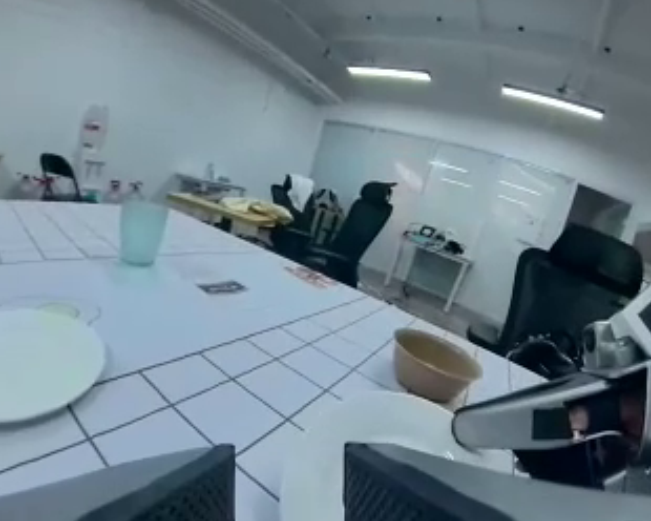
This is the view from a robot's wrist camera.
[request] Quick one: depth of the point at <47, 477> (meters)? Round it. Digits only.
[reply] 0.11
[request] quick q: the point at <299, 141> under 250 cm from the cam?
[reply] no
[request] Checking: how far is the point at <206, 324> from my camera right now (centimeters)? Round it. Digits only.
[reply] 36
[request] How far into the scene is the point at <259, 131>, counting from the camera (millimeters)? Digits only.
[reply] 4814
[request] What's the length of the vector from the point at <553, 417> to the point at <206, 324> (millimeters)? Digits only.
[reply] 344
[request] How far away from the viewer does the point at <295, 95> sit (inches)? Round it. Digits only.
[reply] 206
